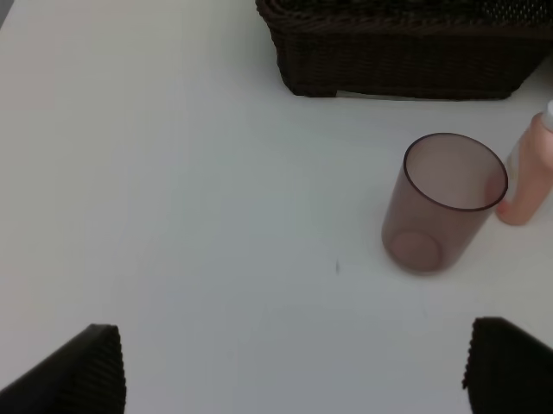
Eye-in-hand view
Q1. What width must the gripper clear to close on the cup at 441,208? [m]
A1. 0.068 m

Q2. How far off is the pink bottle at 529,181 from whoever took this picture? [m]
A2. 0.434 m

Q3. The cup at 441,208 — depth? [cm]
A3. 35.6 cm

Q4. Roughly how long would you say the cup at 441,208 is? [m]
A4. 0.114 m

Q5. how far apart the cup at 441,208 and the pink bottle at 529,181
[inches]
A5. 4.9 in

